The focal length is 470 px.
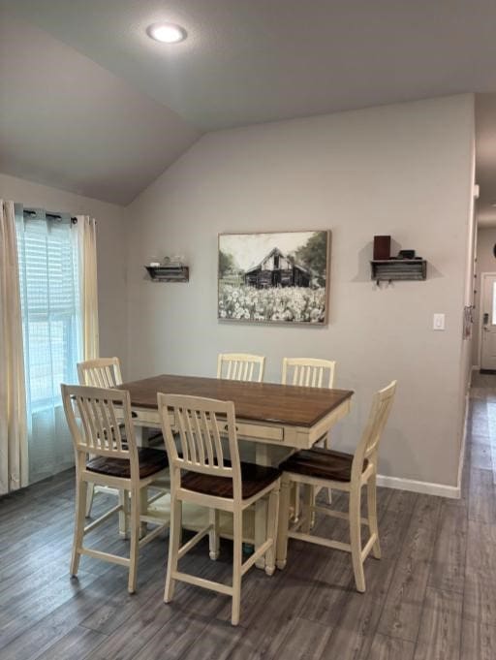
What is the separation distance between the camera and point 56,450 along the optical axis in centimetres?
385

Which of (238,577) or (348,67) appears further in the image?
(348,67)

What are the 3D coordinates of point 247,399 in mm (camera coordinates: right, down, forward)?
(-3, 400, 2705)

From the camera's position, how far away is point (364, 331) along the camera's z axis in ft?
12.1

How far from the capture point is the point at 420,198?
347 centimetres

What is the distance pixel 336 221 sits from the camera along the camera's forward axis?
376 centimetres

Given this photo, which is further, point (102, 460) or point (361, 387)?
point (361, 387)

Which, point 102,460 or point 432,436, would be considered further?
point 432,436

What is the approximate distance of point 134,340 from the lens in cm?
470

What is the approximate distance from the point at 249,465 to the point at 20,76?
2.59 metres

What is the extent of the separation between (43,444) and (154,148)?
2601mm

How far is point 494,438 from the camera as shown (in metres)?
4.95

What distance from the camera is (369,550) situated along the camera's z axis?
2449 millimetres

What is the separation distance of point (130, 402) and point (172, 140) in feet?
8.57

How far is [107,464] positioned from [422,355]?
2.34m

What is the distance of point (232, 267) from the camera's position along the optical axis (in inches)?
163

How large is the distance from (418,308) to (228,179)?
6.44ft

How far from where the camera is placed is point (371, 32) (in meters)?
2.52

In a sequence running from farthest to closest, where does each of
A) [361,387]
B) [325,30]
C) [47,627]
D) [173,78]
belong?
[361,387]
[173,78]
[325,30]
[47,627]

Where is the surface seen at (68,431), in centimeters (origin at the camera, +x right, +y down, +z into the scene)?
(-151, 85, 396)

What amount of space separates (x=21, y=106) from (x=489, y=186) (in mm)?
5416

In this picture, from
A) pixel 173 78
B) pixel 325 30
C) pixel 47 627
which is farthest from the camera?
pixel 173 78

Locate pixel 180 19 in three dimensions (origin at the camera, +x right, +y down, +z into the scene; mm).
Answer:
(-345, -1590, 2420)
